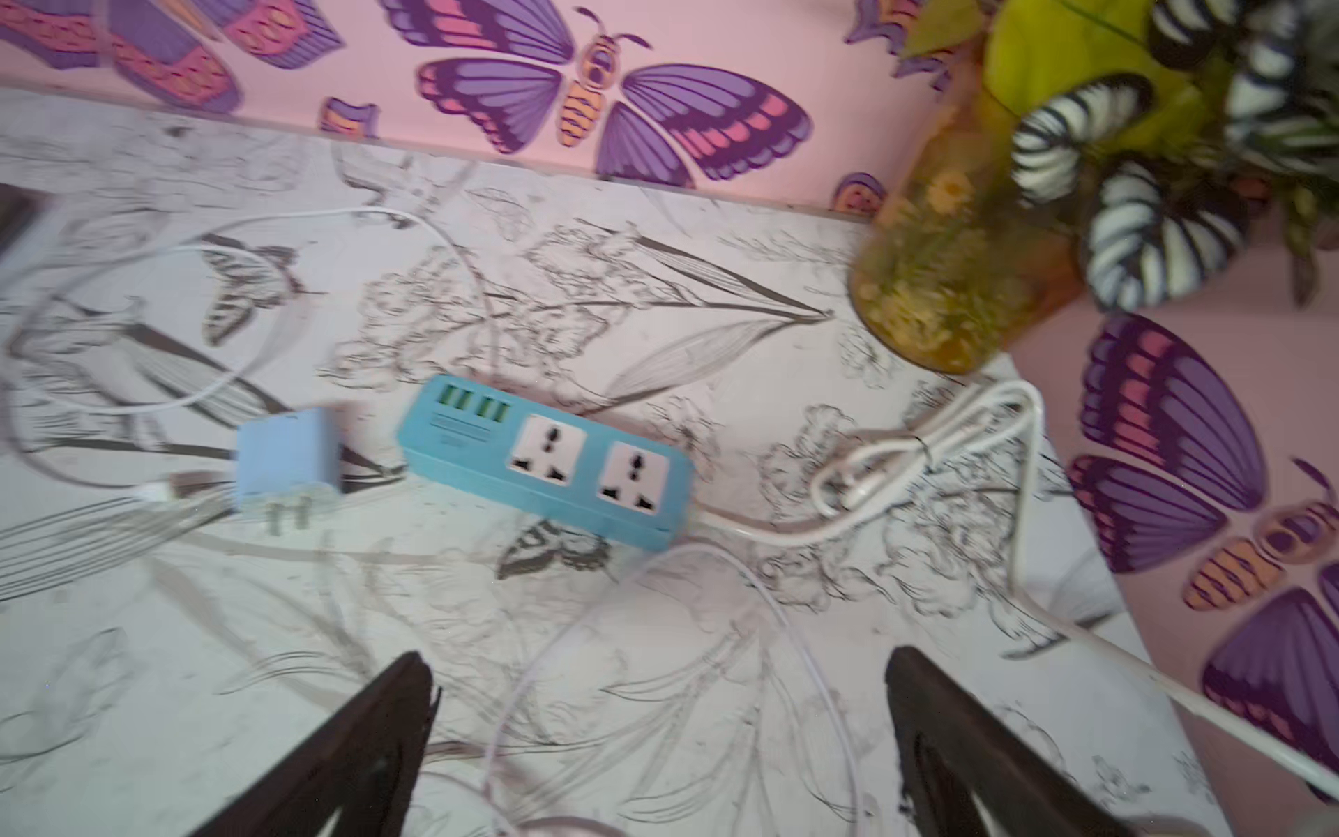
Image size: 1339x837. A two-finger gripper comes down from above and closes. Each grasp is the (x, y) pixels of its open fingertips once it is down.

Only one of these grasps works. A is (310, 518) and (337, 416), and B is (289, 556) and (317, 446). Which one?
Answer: A

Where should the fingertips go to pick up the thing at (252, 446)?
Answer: [[227, 481], [362, 452]]

